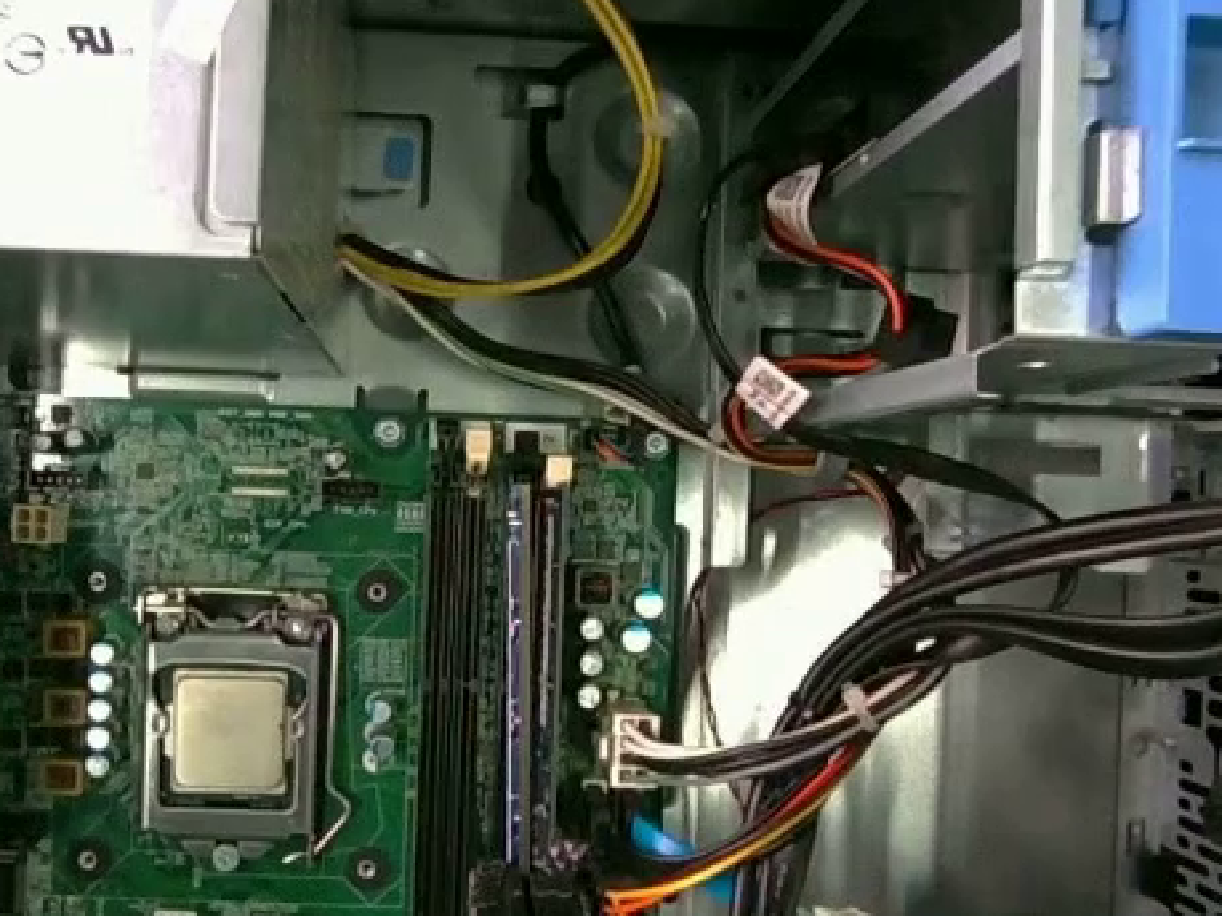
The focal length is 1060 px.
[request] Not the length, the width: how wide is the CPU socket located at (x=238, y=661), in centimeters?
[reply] 4.8
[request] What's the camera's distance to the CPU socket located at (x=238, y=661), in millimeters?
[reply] 280
